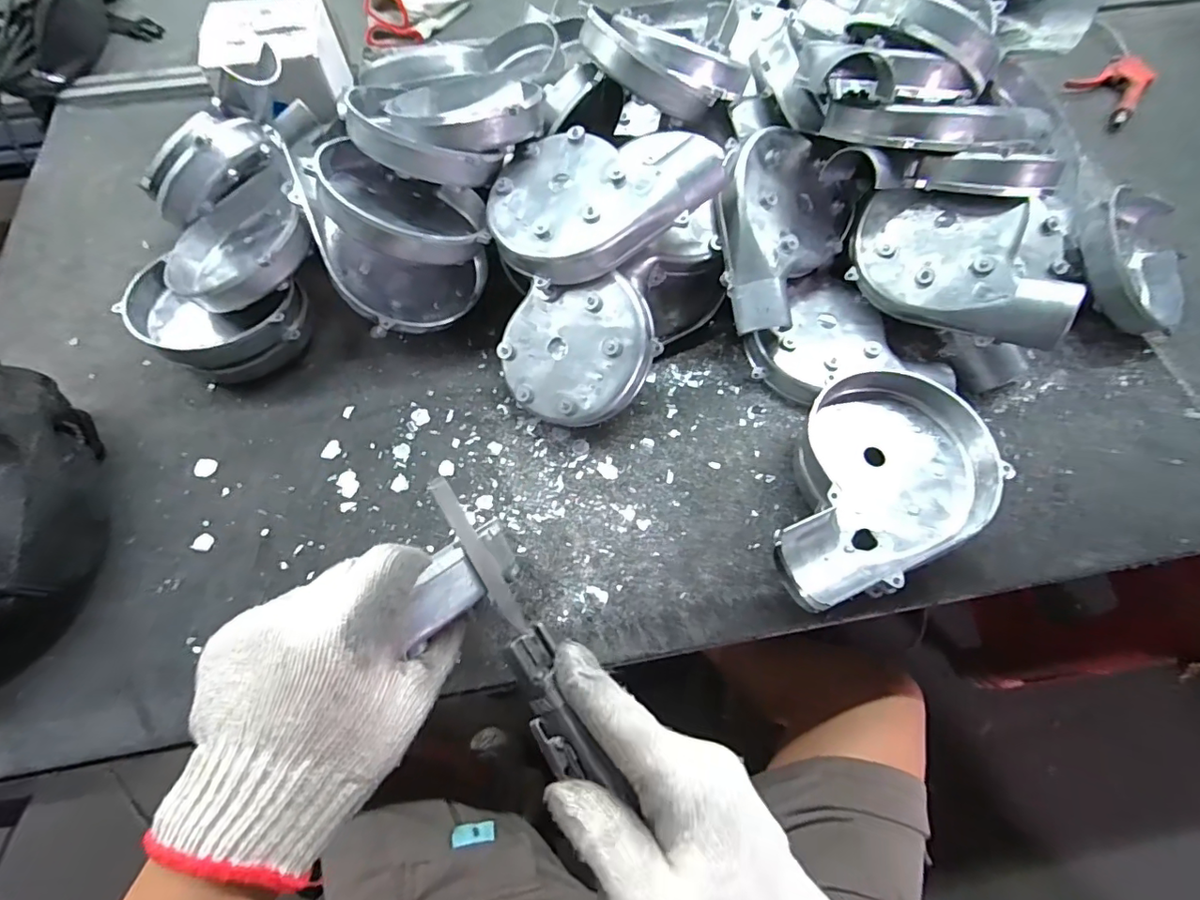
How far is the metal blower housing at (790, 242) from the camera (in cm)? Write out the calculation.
Endpoints: (763, 128), (789, 327)
Real size ≈ 19.3 cm
Size in the image = √((789 − 763)² + (327 − 128)²) = 201 px
Focal length ≈ 530 px
Distance from the camera = focal length × real size / size in the image = 530 × 19.3 / 201 = 50.9 cm
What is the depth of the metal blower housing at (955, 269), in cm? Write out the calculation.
Endpoints: (850, 239), (1086, 289)
Real size ≈ 22.6 cm
Size in the image = √((1086 − 850)² + (289 − 239)²) = 241 px
Distance from the camera = focal length × real size / size in the image = 530 × 22.6 / 241 = 49.7 cm
